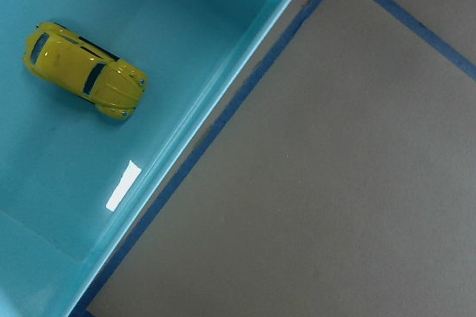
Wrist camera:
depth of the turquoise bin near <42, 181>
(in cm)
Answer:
about 37.2 centimetres
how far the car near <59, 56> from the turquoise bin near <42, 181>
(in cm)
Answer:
about 12.4 centimetres
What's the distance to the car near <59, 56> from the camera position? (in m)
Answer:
about 0.321 metres
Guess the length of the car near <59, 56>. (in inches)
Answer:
about 4.1 inches
